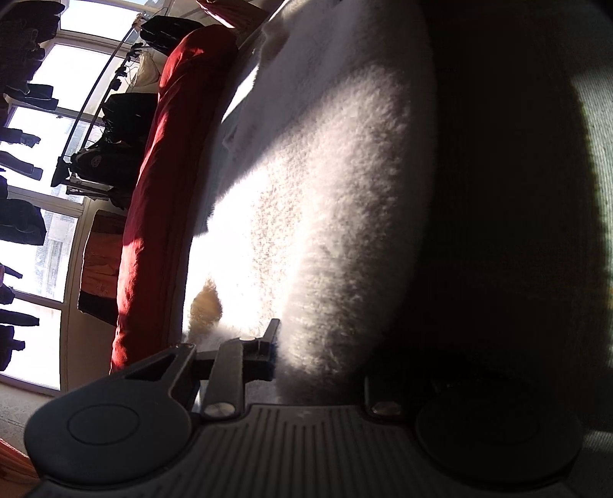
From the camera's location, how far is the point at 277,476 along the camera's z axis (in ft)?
0.133

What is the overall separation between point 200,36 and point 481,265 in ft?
3.255

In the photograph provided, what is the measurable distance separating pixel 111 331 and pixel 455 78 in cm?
241.6

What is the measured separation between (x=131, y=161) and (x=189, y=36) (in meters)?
0.753

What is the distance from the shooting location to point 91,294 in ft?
4.398

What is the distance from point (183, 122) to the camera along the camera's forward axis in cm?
63.5

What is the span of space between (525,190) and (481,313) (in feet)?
0.161

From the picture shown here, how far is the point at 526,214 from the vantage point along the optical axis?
0.260ft

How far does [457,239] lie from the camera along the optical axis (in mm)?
102

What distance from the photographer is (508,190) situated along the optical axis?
0.086 m

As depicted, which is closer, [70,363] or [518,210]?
[518,210]

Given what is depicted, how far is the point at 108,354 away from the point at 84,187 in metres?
1.294

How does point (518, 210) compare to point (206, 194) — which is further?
point (206, 194)

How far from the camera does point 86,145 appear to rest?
5.318 ft

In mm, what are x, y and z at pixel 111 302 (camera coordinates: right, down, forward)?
(-1138, 252, 1399)

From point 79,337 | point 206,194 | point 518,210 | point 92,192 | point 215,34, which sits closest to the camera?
point 518,210

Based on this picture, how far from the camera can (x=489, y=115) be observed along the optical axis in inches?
3.68

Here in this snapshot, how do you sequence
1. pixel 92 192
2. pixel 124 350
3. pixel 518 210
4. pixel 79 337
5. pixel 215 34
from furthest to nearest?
pixel 79 337, pixel 92 192, pixel 215 34, pixel 124 350, pixel 518 210

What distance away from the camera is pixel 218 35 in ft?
2.207

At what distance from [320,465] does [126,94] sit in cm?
234.8

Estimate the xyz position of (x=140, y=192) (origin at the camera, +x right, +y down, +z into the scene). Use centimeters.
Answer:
(-42.3, -17.3, 64.1)

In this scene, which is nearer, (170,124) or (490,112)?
(490,112)

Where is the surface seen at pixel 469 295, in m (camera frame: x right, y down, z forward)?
(0.061, 0.013, 0.092)
